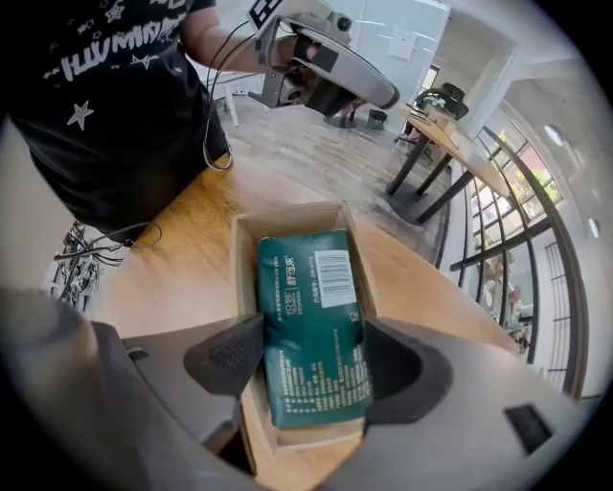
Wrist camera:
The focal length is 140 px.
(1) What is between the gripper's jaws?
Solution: A green package with a barcode label
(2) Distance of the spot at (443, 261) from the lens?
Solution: 0.97 m
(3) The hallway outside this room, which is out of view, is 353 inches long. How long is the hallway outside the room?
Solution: 353 inches
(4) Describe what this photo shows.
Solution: A gripper's two jaws are at either side of a green package with a white barcode label, over an open box on a wooden table. A person in a black T-shirt with white lettering and stars stands by the table, holding a grey and black device. Behind them is a bright room with another table, a grey wood-look floor and a black railing by the windows.
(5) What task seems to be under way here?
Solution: Putting a green package into a box, or taking it out
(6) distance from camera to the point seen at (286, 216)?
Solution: 0.15 m
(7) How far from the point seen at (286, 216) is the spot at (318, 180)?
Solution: 1.31 m
